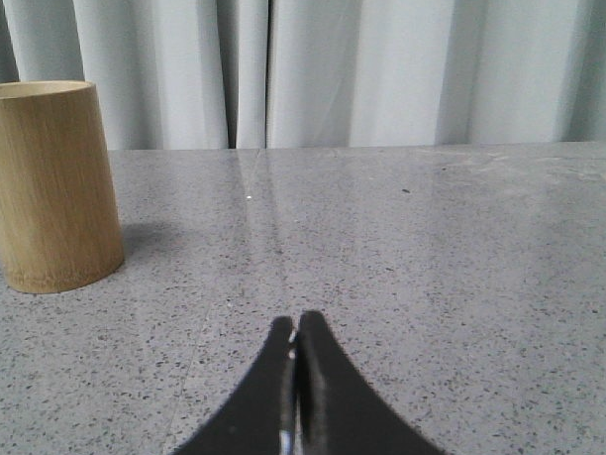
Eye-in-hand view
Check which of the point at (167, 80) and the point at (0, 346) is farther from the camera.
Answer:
The point at (167, 80) is the more distant one.
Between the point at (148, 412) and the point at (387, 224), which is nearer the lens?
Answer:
It's the point at (148, 412).
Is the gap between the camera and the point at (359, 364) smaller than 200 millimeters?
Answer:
no
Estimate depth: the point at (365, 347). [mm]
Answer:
Roughly 269 millimeters.
